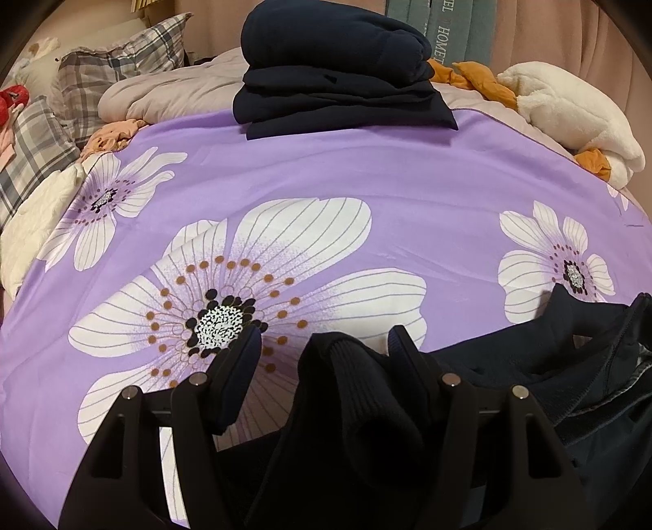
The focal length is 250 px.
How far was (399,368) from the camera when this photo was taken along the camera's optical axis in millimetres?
94

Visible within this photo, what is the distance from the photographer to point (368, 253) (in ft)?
0.579

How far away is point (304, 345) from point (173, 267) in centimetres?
10.2

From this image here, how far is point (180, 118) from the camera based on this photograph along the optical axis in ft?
1.063

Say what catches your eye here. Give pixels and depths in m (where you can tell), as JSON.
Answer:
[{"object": "white plush duck", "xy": [571, 109]}, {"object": "purple flowered bed sheet", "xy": [326, 195], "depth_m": 0.206}, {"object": "cream quilt", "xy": [32, 220]}, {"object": "dark navy garment", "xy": [529, 387]}, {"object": "ribbed cuff", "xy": [359, 391], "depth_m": 0.082}]

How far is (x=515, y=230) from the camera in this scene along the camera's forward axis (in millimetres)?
203

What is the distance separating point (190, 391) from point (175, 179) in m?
0.257

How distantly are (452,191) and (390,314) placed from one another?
6.51 inches

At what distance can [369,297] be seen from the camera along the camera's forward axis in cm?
15.8

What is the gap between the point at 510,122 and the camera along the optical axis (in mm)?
278

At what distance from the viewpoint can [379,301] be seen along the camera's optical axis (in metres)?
0.156

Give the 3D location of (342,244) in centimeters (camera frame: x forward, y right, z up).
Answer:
(17.9, 1.1, 1.6)

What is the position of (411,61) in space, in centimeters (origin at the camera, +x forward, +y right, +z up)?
(23.2, 11.0, 26.8)

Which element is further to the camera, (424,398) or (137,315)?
(137,315)

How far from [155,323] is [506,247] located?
0.289 metres

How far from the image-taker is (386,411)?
0.073 metres

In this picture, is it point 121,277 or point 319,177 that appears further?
point 319,177

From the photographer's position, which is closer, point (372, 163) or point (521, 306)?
point (521, 306)
